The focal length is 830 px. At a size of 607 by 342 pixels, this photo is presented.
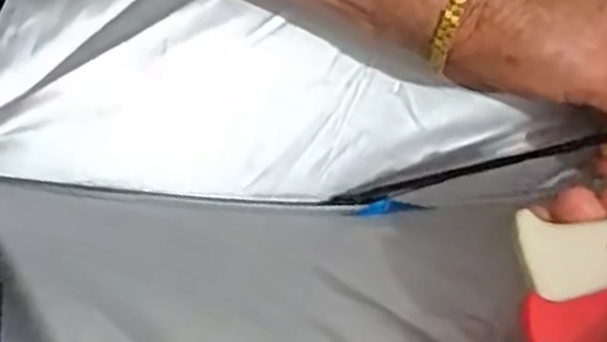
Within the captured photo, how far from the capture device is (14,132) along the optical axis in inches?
14.48

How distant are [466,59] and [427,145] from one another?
8.9cm

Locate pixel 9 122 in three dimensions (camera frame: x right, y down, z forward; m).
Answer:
(-0.127, -0.021, 0.367)

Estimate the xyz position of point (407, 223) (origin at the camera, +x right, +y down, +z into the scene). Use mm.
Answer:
(48, 24, 382)

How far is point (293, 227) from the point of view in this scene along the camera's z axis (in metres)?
0.383

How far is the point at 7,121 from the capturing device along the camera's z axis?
0.366 m

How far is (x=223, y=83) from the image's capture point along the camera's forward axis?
0.387 metres

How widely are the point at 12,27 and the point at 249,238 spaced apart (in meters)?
0.139

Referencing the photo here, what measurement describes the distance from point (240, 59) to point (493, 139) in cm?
12.4

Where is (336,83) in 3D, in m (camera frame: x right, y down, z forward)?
(0.016, -0.041, 0.387)

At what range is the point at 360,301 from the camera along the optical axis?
1.162 ft

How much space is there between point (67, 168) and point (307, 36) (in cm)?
12.4

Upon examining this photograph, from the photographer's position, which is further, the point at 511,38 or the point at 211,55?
the point at 211,55

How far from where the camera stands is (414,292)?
1.176 ft

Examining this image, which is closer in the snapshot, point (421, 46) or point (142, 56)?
point (421, 46)

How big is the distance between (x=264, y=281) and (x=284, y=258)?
16 millimetres

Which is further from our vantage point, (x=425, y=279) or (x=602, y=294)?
(x=425, y=279)

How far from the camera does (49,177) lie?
1.228ft

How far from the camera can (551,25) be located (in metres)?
0.288

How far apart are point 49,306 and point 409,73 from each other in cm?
18.7

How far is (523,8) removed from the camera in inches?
11.39
